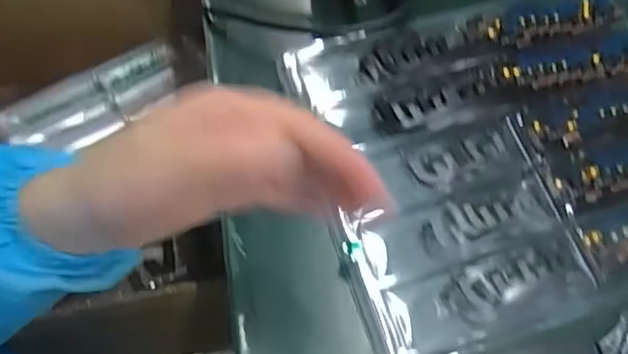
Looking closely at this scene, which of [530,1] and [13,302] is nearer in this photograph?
[13,302]

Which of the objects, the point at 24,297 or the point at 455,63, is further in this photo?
the point at 455,63

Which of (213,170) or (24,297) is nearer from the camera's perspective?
(213,170)

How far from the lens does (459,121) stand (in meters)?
0.376

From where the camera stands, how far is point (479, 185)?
0.363m

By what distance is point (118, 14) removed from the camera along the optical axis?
28.54 inches

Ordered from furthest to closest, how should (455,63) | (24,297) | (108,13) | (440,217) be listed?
(108,13), (455,63), (440,217), (24,297)

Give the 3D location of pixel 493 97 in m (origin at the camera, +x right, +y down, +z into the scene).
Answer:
(0.122, -0.054, 0.382)

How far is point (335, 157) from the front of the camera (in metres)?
0.217

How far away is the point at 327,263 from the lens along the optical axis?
1.330ft

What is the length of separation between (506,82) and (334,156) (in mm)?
225

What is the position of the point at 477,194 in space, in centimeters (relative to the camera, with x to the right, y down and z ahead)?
(10.4, 1.1, 36.1)

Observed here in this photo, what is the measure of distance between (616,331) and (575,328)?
0.084ft

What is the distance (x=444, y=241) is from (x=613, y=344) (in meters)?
0.111

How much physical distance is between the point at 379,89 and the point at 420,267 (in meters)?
0.125

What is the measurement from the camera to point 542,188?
361 mm

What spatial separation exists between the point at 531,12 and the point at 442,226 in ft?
0.607

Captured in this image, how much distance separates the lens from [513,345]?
31.4 cm

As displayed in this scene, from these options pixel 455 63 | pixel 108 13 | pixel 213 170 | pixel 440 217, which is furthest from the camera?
pixel 108 13

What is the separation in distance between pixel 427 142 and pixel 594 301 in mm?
139

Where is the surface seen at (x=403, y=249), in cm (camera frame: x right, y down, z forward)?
(5.4, 4.3, 34.2)

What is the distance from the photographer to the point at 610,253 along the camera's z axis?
13.47 inches

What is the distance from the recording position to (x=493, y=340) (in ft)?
1.040
